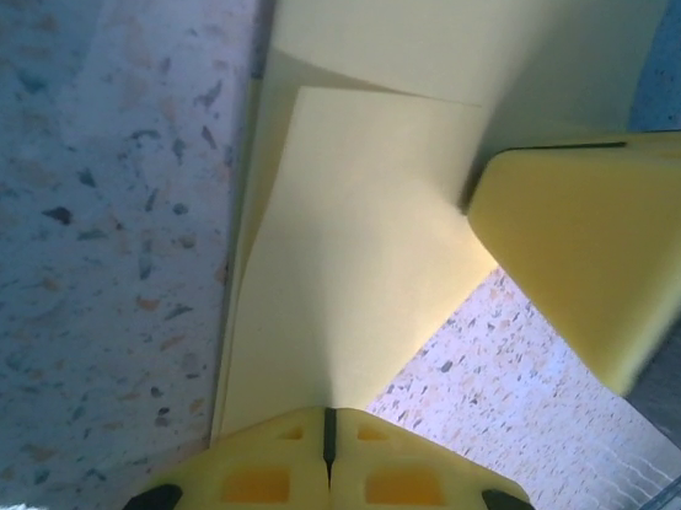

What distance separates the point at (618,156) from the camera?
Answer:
approx. 2.8 inches
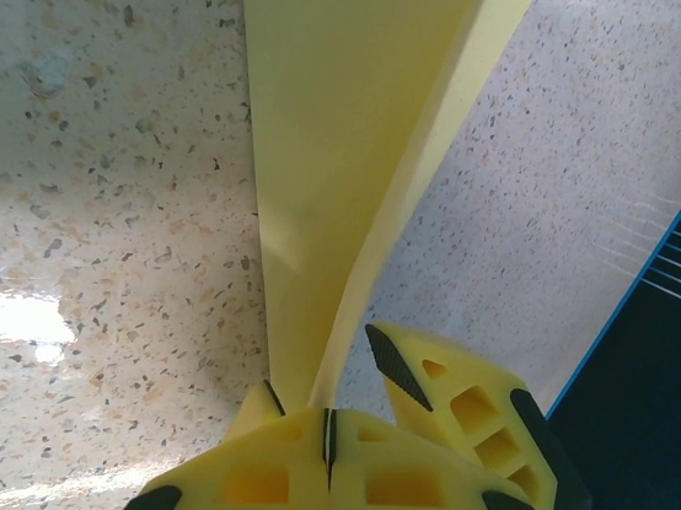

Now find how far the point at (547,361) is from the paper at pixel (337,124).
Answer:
approx. 17.7 inches
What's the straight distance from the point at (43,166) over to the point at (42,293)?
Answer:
approx. 1.2 inches
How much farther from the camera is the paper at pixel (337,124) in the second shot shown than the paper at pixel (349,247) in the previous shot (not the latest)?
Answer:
1.2 inches
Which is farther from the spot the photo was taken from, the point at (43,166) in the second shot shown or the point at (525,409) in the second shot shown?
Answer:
the point at (525,409) in the second shot shown
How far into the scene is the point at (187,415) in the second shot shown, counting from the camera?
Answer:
approx. 6.3 inches
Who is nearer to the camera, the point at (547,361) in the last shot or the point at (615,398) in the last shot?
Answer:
the point at (547,361) in the last shot
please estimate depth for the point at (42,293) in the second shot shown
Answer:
approx. 4.2 inches
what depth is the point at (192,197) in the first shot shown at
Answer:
approx. 2.3 inches
